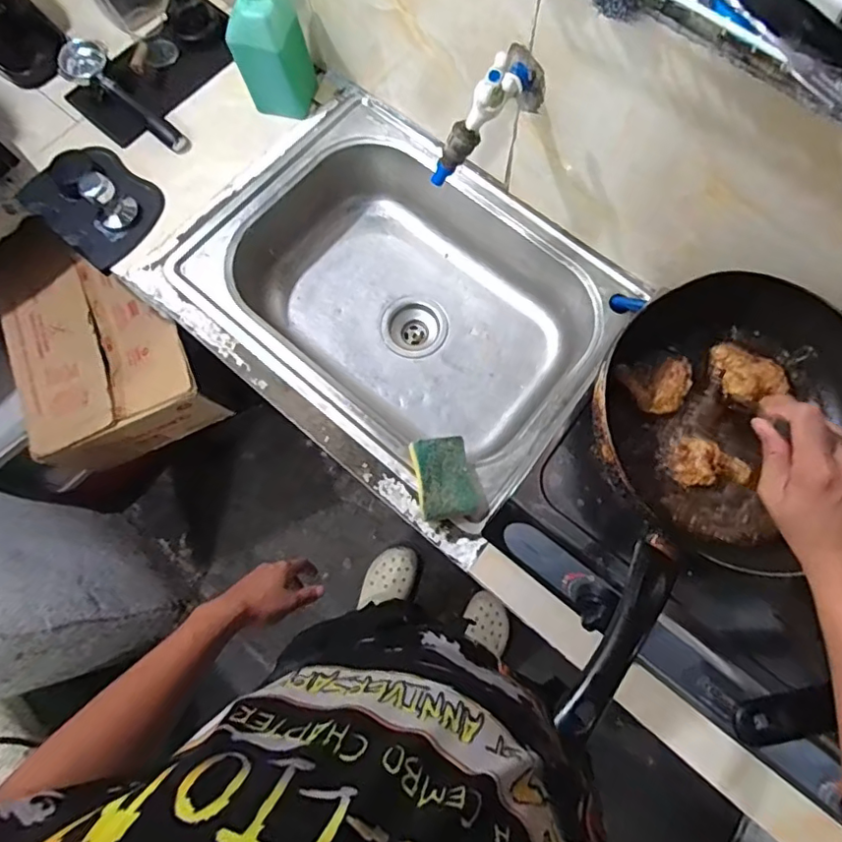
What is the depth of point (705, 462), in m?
0.547
